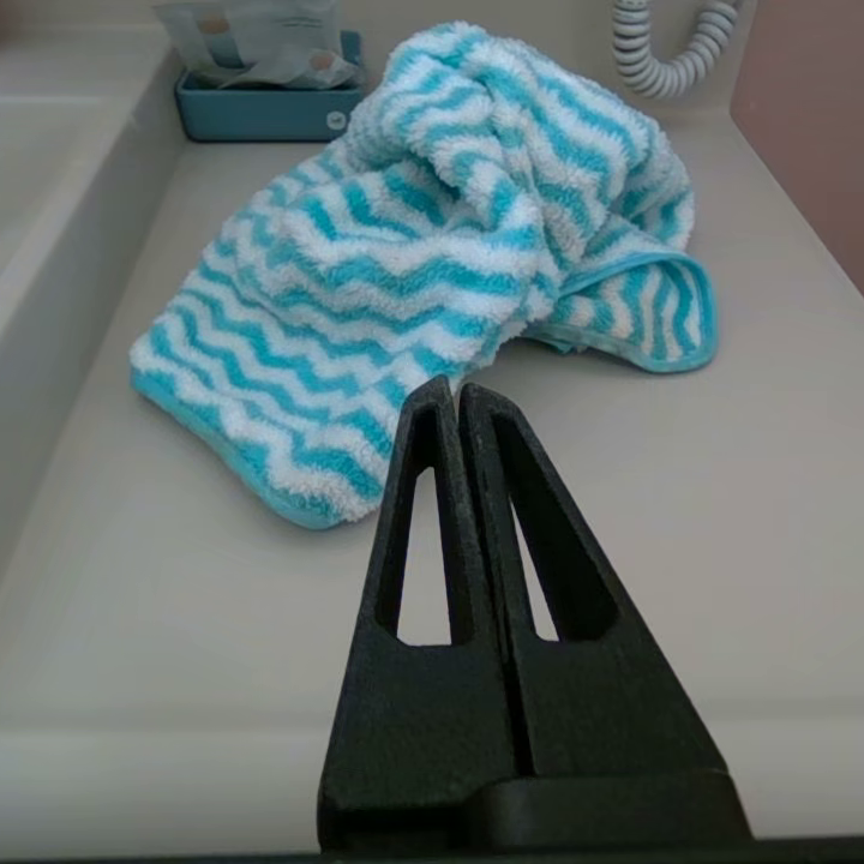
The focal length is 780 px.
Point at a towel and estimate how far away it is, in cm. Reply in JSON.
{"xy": [481, 226], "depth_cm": 27.0}
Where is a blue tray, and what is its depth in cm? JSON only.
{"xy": [226, 115], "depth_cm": 45.2}
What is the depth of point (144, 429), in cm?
31.5
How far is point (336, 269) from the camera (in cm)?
28.2
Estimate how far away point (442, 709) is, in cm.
7.5
